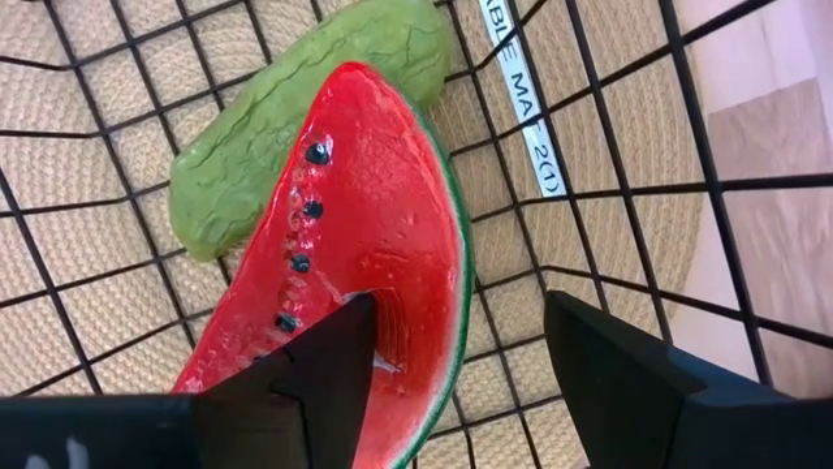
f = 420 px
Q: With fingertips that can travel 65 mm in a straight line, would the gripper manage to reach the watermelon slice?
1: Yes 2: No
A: 1: Yes
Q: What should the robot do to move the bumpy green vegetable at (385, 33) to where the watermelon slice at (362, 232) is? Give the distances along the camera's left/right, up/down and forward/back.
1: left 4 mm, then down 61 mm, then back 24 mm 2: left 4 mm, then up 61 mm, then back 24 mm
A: 1: left 4 mm, then down 61 mm, then back 24 mm
